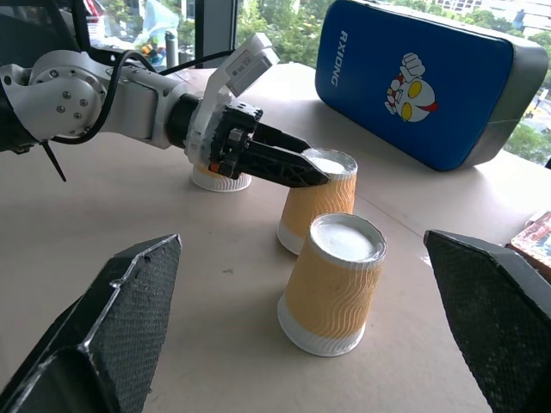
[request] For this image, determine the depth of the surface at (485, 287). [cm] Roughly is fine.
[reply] The depth is 7 centimeters.
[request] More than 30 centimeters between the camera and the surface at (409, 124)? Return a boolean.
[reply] true
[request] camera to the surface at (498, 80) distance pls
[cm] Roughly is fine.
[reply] 40 centimeters.
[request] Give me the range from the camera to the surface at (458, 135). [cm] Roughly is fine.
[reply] Close to 47 centimeters.
